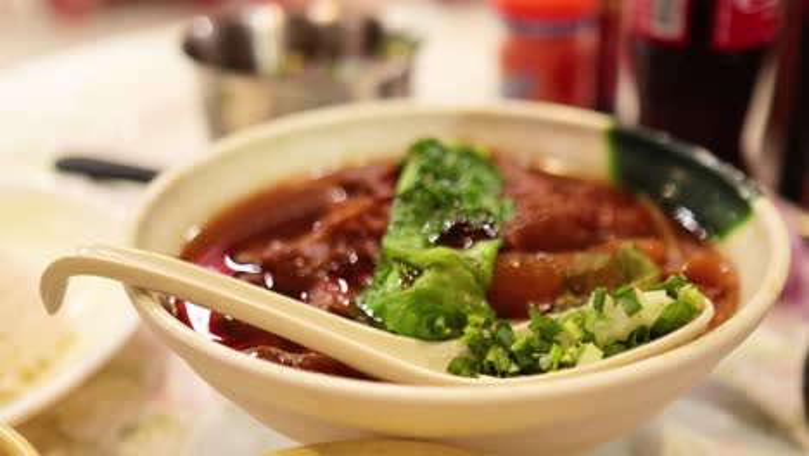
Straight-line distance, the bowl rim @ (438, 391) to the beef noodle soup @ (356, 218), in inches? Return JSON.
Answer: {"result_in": 4.4}
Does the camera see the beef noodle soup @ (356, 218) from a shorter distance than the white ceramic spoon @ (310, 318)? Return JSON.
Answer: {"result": false}
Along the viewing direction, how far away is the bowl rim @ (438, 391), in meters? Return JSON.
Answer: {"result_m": 0.353}
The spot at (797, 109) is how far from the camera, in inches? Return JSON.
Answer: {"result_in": 22.5}
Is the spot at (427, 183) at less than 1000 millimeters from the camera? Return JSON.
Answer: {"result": true}
